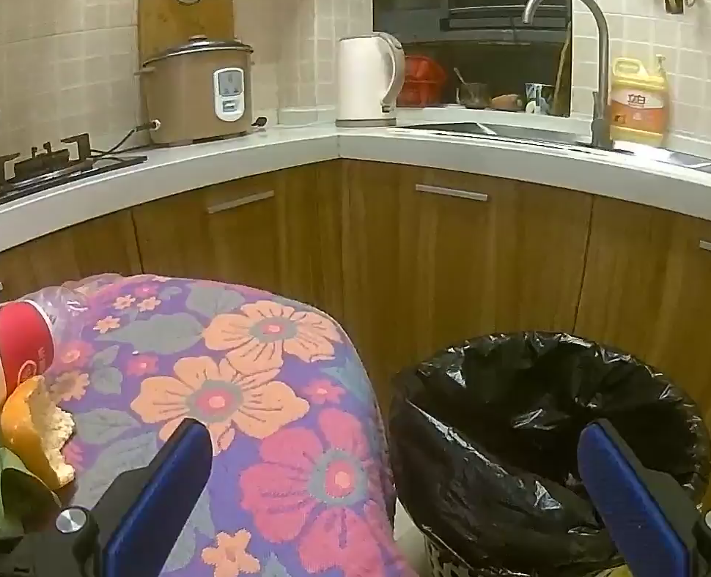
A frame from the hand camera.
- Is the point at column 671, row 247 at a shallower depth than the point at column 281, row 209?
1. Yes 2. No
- 1
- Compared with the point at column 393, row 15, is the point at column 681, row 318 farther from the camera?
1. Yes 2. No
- 2
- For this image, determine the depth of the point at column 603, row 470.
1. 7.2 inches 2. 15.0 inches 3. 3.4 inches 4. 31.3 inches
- 3
